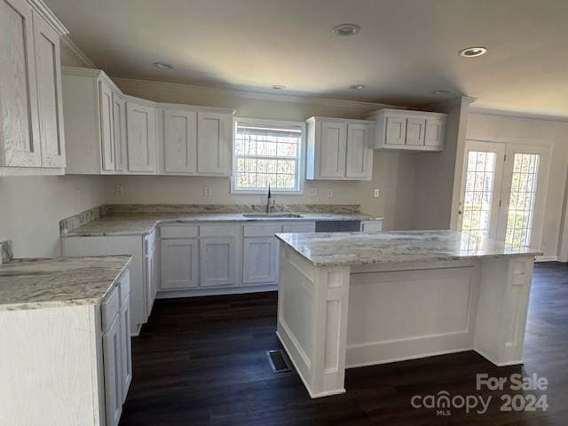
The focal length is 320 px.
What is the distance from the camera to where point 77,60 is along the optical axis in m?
2.91

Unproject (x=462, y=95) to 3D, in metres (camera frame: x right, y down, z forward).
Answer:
(2.21, -1.45, 3.96)

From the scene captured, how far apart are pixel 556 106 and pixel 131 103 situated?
5436 millimetres

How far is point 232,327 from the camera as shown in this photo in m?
2.96

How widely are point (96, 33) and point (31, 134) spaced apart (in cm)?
151

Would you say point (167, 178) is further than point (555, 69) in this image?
Yes

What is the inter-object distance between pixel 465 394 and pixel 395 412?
21.6 inches

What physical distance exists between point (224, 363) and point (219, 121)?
2.62 metres

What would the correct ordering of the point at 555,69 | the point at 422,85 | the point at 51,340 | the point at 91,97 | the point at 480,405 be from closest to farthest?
the point at 51,340
the point at 480,405
the point at 91,97
the point at 555,69
the point at 422,85

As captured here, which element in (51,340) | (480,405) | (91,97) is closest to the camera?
(51,340)

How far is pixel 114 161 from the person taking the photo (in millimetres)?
2898

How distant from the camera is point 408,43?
2482mm

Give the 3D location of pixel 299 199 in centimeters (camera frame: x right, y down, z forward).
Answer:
(22, -19, 448)

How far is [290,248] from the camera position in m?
2.44

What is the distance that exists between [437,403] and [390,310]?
631 millimetres

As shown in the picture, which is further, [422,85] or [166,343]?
[422,85]

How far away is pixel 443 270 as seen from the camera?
98.0 inches

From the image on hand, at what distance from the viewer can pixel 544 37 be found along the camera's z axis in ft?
7.57

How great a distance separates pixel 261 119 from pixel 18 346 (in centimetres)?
348

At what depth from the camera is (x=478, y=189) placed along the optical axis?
5.21 m

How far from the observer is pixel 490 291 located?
2.51 m

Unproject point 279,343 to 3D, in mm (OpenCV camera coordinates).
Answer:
(-41, 1090, 2672)
